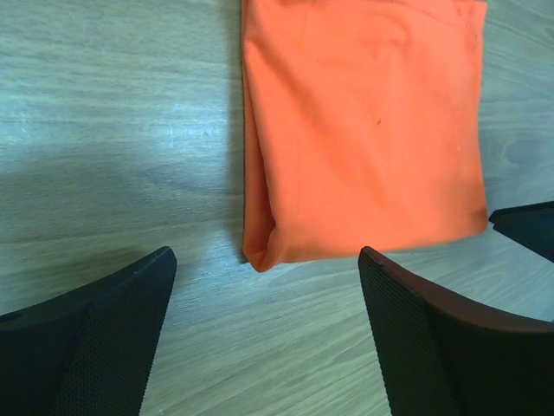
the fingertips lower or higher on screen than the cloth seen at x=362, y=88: Lower.
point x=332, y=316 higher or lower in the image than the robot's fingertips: Lower.
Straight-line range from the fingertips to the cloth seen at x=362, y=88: 5.0 inches.
